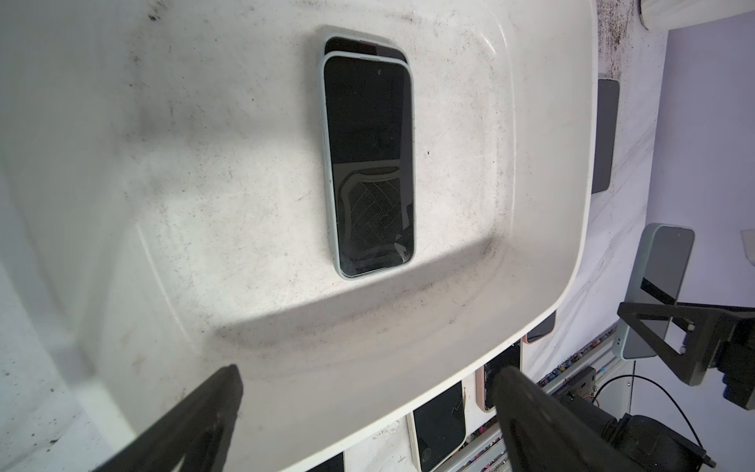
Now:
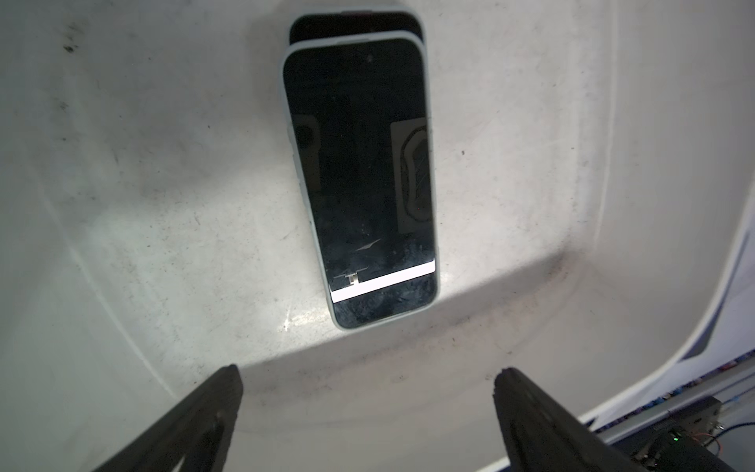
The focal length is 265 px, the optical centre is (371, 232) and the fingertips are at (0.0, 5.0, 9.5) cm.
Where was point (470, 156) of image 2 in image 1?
[432, 156]
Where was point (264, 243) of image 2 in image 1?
[282, 202]
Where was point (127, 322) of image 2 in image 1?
[155, 257]
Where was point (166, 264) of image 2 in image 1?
[196, 209]
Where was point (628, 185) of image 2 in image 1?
[527, 188]
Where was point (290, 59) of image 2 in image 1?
[329, 61]
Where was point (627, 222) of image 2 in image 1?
[529, 212]
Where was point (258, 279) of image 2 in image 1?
[273, 233]
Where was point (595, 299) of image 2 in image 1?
[514, 267]
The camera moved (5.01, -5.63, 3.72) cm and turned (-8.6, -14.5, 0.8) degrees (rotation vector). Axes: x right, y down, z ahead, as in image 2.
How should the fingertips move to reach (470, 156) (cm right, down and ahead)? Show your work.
Same point in image 1: (432, 156)
Lens distortion: small
Without the rotation = (432, 156) rotated by (8.6, 14.5, -0.8) degrees = (514, 98)
Shift in y = 98 - 156 = -58 px
Pixels from centre = 98 - 232 = -134 px
Depth = (focal length * move down - pixels from centre * move ahead) / shift = (265 * (-5.63) - (-134) * 3.72) / (-58) = (-1491.95 - (-498.48)) / (-58) = -993.47 / (-58) = 17.1 cm
Right of the camera ≈ 6.4 cm
Down from the camera ≈ -4.6 cm
Offset = (right, down, depth) - fingertips = (6.4, -4.6, 17.1) - (0.0, 5.0, 9.5) = (6.4, -9.6, 7.6) cm
Between the fingers? no
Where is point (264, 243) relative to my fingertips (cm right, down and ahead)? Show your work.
Same point in image 1: (282, 202)
Lens distortion: small
Without the rotation = (282, 202) rotated by (8.6, 14.5, -0.8) degrees = (350, 164)
Shift in x = 350 - 264 = 86 px
Pixels from centre = 350 - 371 = -21 px
Depth = (focal length * move right - pixels from centre * move ahead) / shift = (265 * 5.01 - (-21) * 3.72) / 86 = (1327.65 - (-78.12)) / 86 = 1405.77 / 86 = 16.3 cm
Right of the camera = (x - centre x) * depth / focal length = (264 - 371) * 16.3 / 265 = -6.6 cm
Down from the camera = (y - centre y) * depth / focal length = (243 - 232) * 16.3 / 265 = 0.7 cm
Offset = (right, down, depth) - fingertips = (-6.6, 0.7, 16.3) - (0.0, 5.0, 9.5) = (-6.6, -4.3, 6.8) cm
Between the fingers? no
